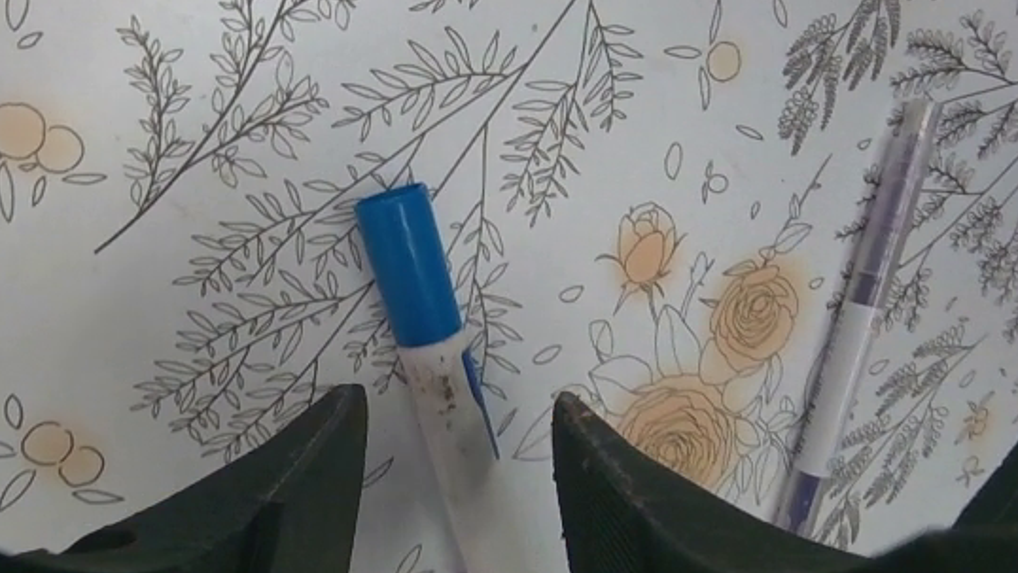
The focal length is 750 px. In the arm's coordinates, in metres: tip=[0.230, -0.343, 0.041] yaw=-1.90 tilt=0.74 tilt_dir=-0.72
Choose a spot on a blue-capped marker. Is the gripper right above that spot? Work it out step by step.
Blue-capped marker: pixel (396, 224)
Going straight down, the gripper lands at: (443, 397)
Offset right in the picture ≈ -0.009 m
Offset up in the picture ≈ 0.036 m
Picture right, in the arm's axes = (cos(yaw), sin(yaw)) = (cos(-1.90), sin(-1.90)) = (-0.323, -0.946)
Picture up, in the arm's axes = (-sin(yaw), cos(yaw)) = (0.946, -0.323)
Move = offset right × picture right + offset up × picture up = -0.009 × (-0.323, -0.946) + 0.036 × (0.946, -0.323) = (0.037, -0.003) m
Target = tip + move = (0.230, -0.343) + (0.037, -0.003) = (0.267, -0.346) m
Length of the move = √(0.037² + (-0.003)²) = 0.037 m
Lined up (within 0.02 m)? 0.037 ≥ 0.02, so no
